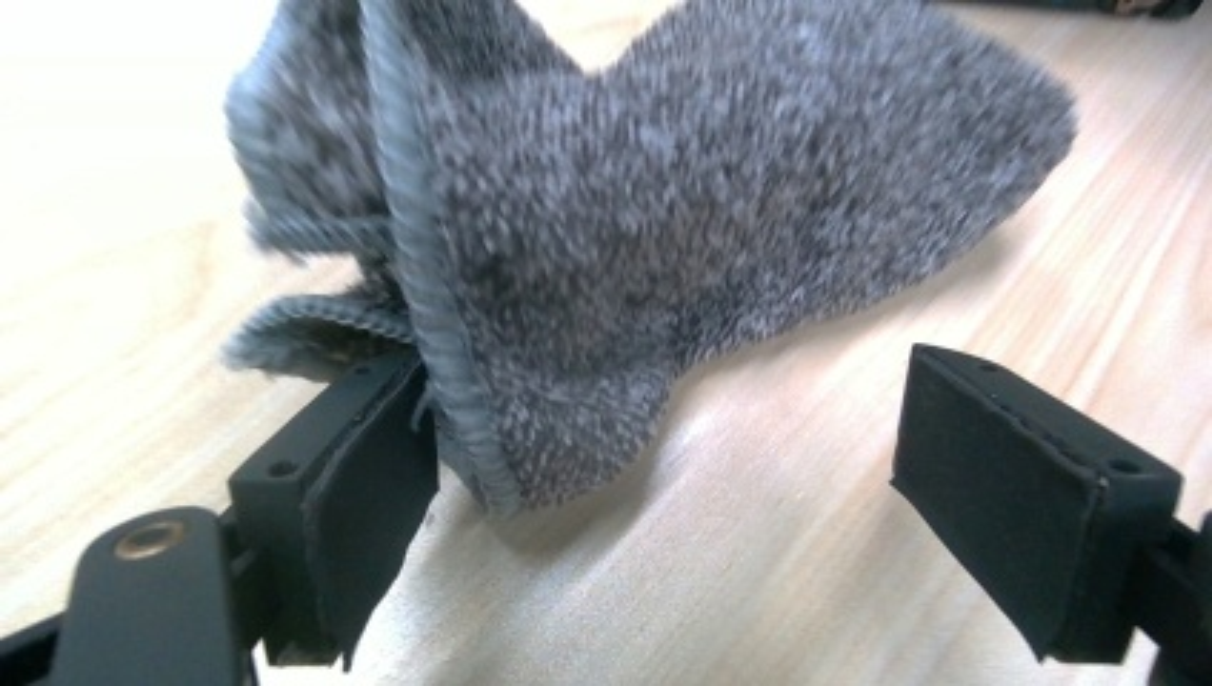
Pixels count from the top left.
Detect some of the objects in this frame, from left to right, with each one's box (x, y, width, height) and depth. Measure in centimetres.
- black object: [0, 352, 437, 334], 7.2 cm
- gray cloth: [226, 0, 849, 514], 8.2 cm
- black object: [892, 346, 320, 337], 7.4 cm

